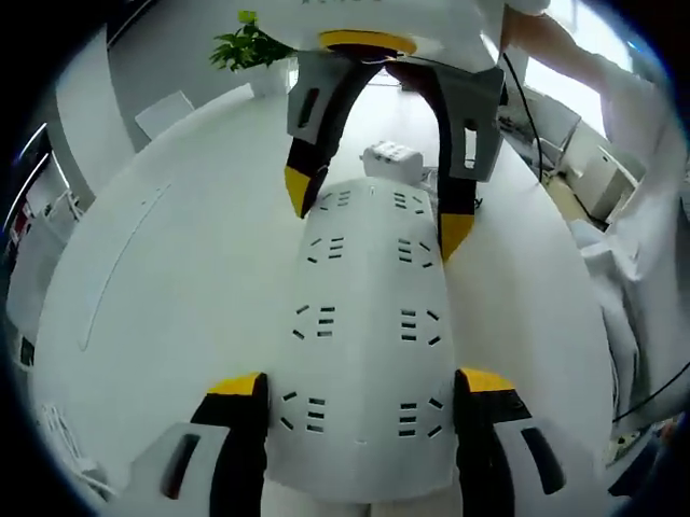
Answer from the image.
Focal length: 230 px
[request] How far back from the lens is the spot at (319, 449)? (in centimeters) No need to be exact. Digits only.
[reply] 7
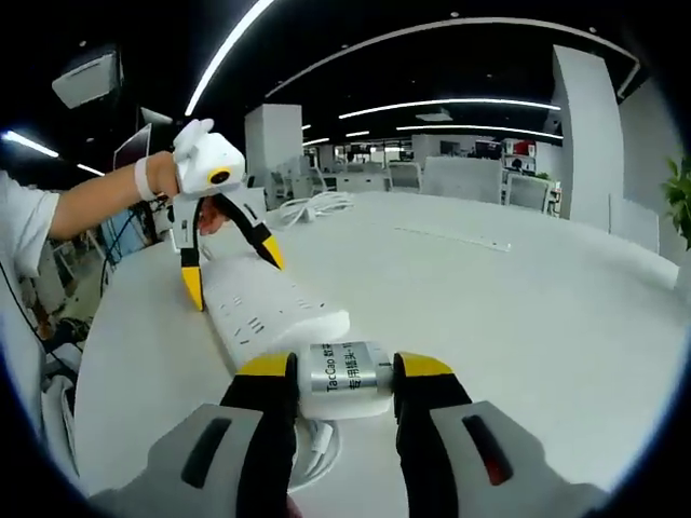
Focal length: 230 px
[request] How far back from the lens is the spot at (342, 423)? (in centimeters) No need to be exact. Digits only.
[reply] 10
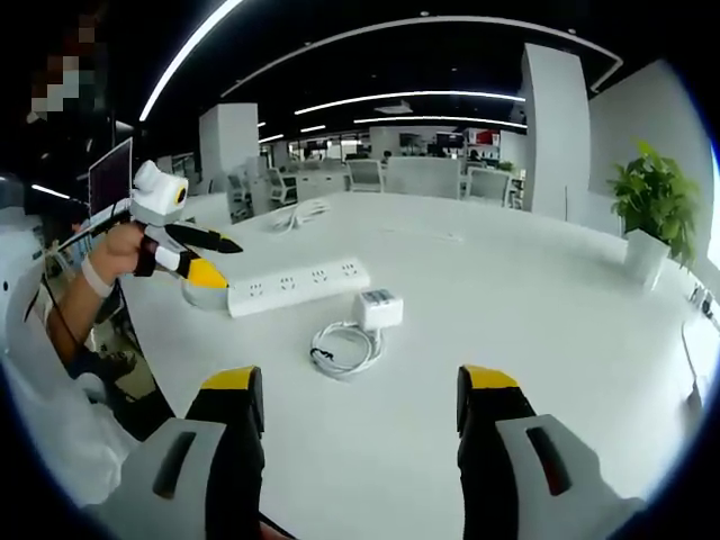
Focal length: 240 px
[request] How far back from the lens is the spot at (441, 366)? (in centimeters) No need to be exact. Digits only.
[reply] 21
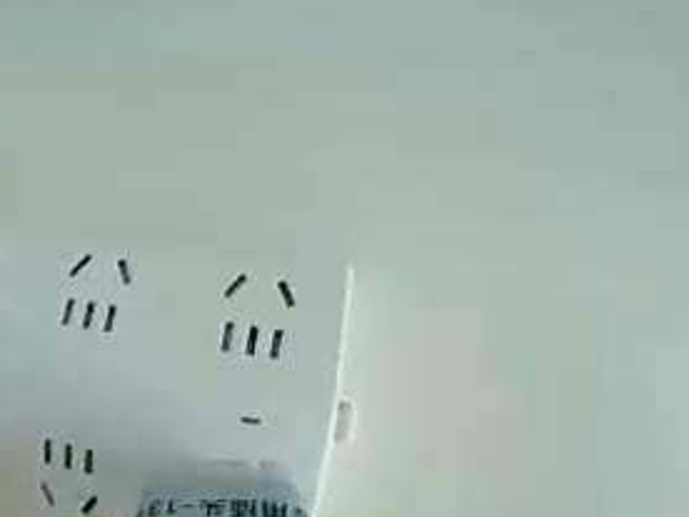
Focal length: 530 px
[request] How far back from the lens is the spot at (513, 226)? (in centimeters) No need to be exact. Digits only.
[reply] 17
